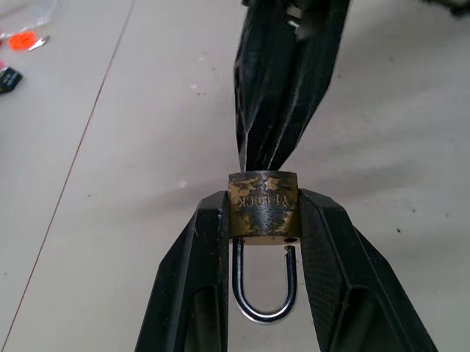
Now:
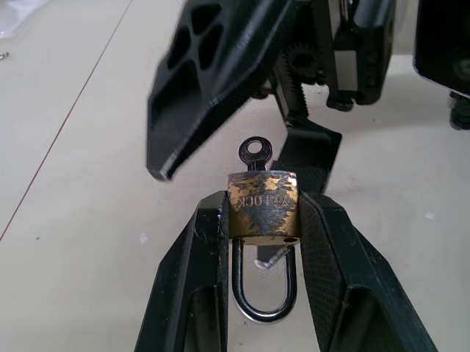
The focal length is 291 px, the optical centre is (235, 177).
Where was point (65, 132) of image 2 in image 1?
[103, 95]
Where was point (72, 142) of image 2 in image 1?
[110, 103]
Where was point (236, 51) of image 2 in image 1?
moved
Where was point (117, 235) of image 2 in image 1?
[157, 184]
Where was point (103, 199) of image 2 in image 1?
[142, 151]
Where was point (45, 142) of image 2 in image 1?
[86, 108]
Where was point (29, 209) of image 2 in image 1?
[78, 171]
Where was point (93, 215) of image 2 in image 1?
[134, 169]
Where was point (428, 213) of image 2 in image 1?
out of view
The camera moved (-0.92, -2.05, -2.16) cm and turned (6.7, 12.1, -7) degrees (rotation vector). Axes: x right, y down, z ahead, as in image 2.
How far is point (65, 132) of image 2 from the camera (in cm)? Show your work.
In image 1: (103, 95)
Lens distortion: small
Corrected for the turn = (103, 95) rotated by (-6.7, -12.1, 7) degrees = (36, 102)
Shift in y = 102 - 132 = -30 px
Pixels from centre = 102 - 177 = -75 px
Depth = (focal length × move down - pixels from centre × move ahead) / shift = (291 × (-2.05) - (-75) × (-2.16)) / (-30) = (-596.55 - 162) / (-30) = -758.55 / (-30) = 25.3 cm
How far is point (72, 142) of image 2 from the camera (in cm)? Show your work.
In image 1: (110, 103)
Lens distortion: small
Corrected for the turn = (110, 103) rotated by (-6.7, -12.1, 7) degrees = (43, 112)
Shift in y = 112 - 142 = -30 px
Pixels from centre = 112 - 177 = -65 px
Depth = (focal length × move down - pixels from centre × move ahead) / shift = (291 × (-2.05) - (-65) × (-2.16)) / (-30) = (-596.55 - 140.4) / (-30) = -736.95 / (-30) = 24.6 cm
